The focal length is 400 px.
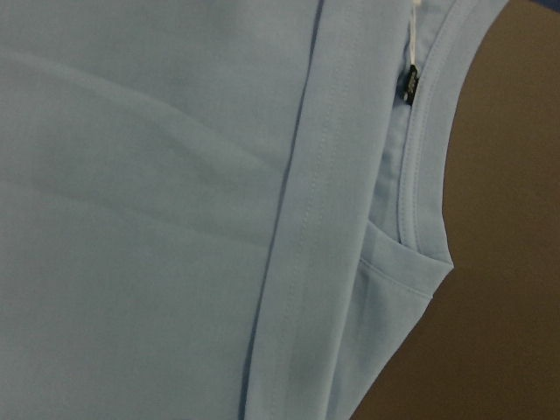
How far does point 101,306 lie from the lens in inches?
6.81

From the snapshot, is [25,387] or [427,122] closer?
[25,387]

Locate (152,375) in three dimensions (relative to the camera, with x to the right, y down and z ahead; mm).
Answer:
(-55, 72, 175)

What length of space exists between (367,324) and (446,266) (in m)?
0.05

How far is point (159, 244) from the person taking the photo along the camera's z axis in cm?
17.9

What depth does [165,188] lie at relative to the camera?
0.594 feet

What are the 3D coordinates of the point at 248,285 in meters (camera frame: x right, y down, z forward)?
(-0.015, 0.035, 0.185)

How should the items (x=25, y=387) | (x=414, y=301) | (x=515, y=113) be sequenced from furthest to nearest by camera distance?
(x=515, y=113) > (x=414, y=301) > (x=25, y=387)

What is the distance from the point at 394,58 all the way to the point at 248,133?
0.08 meters

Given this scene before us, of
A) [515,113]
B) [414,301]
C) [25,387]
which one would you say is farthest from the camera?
[515,113]

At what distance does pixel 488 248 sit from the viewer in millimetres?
209

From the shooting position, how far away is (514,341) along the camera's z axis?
0.682ft

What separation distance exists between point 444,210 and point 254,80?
0.376 ft

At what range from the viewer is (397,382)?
0.639ft

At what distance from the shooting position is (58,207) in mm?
173

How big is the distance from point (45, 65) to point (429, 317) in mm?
212

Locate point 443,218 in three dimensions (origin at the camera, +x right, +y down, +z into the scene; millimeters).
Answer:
(82, 5, 205)

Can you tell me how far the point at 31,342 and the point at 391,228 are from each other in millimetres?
167

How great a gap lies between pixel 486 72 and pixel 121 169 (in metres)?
0.19

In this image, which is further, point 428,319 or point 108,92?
point 428,319

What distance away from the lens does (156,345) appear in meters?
0.18

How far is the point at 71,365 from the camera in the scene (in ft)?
0.56
